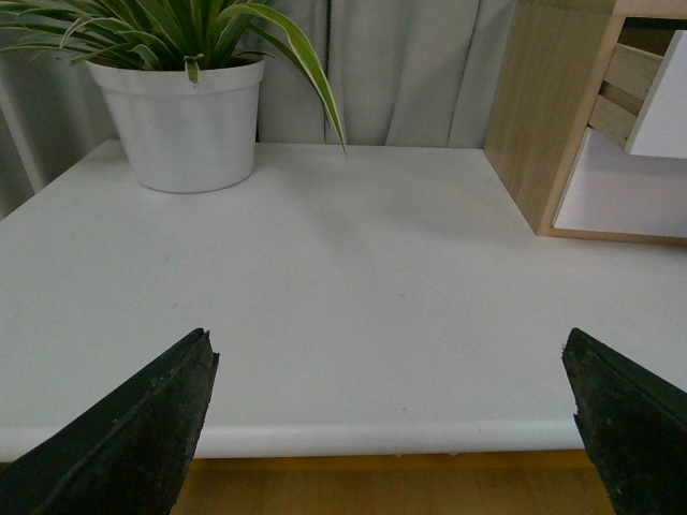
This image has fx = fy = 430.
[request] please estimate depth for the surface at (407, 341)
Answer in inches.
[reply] 12 in.
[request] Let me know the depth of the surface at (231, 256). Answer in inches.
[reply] 15 in.
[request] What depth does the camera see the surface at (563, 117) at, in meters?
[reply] 0.40 m.
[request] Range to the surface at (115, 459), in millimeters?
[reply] 64 mm.
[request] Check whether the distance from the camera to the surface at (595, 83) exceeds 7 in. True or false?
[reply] True.
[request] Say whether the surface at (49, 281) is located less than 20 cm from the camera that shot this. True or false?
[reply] False.
